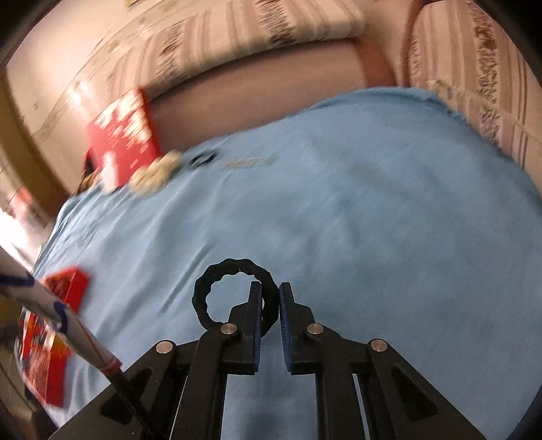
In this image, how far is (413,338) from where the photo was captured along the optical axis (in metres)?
0.10

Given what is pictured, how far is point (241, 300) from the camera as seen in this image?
0.17 m

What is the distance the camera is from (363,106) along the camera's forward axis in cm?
33.9

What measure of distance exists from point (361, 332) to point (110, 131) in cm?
64.3

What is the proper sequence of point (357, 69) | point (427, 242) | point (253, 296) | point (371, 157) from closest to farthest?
point (253, 296), point (427, 242), point (371, 157), point (357, 69)

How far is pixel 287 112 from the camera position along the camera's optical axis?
1.439 ft

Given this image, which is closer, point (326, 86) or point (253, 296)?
point (253, 296)

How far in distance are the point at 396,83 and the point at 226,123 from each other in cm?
47.0

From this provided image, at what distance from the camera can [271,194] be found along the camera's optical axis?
24.4cm

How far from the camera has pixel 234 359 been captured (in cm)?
6.5

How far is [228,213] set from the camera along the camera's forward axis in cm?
24.6

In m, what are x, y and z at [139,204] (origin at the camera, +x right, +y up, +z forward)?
(-0.250, 0.055, 0.346)

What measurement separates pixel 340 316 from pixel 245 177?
223mm

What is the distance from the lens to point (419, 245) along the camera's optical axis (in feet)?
0.46

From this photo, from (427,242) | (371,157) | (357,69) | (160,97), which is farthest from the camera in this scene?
(160,97)

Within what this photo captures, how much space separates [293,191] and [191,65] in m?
0.41

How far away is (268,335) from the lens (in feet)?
0.46

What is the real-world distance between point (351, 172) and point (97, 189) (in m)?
0.75

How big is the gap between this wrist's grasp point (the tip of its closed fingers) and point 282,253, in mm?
62

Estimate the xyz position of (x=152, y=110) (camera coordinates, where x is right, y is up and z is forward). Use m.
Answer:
(-0.319, 0.339, 0.439)

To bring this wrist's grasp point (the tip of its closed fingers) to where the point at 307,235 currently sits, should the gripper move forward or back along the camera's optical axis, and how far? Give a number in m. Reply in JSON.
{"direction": "forward", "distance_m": 0.061}

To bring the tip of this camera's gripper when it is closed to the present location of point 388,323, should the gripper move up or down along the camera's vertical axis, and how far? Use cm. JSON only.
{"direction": "down", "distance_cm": 2.5}

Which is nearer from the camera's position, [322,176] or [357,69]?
[322,176]

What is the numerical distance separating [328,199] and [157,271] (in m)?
0.21

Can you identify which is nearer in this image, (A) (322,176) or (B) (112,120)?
(A) (322,176)

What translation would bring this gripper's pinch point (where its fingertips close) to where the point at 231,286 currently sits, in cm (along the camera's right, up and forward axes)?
(-3.3, -1.2, 5.2)

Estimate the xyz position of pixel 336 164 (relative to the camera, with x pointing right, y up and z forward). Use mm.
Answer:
(85, 85, 237)
